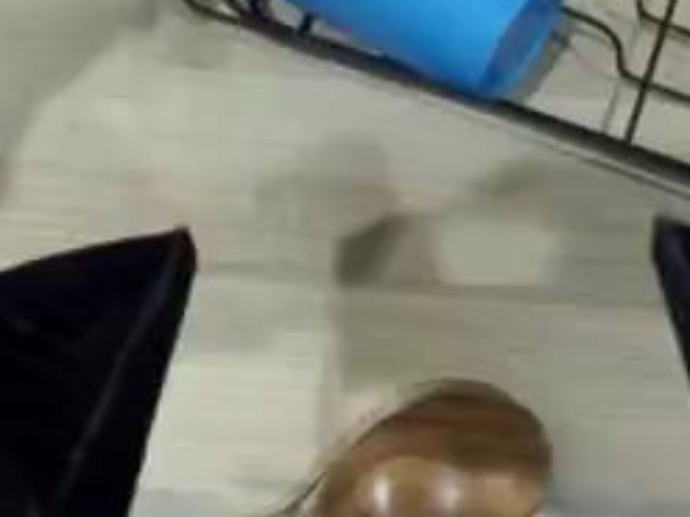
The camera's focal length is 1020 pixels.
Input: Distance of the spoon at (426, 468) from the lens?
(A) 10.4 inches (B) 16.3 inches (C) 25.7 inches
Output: B
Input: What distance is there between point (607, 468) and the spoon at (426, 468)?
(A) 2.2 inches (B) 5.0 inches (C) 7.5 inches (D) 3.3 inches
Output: D
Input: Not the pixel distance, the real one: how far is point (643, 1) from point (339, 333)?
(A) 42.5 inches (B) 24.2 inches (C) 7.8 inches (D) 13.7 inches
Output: C
